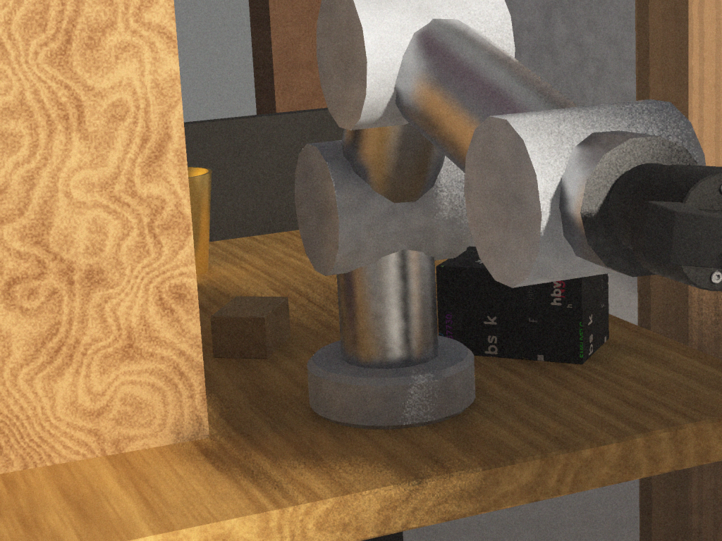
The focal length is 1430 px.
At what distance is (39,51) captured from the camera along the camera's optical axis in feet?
2.773

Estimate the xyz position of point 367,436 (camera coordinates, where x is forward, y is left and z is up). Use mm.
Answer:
(919, -4, -107)

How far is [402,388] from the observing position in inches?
36.19

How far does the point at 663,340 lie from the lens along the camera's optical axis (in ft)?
3.579

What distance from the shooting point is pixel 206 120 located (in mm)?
1519

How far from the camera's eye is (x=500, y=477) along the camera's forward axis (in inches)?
33.90

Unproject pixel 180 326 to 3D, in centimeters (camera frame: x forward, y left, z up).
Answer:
(91.0, 11.5, -3.6)

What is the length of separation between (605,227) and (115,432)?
384 millimetres

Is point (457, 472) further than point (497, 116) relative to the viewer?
Yes

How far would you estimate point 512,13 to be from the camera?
5.013 m

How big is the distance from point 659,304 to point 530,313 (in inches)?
41.31

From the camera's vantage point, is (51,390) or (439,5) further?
(51,390)

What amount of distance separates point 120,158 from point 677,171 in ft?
1.310

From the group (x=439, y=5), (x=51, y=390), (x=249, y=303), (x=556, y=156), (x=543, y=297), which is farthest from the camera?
(x=249, y=303)

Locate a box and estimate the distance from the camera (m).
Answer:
(521, 313), 1.053 m

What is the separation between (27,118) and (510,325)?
0.395m

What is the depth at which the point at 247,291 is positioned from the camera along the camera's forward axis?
1.309m

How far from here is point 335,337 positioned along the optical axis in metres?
1.148
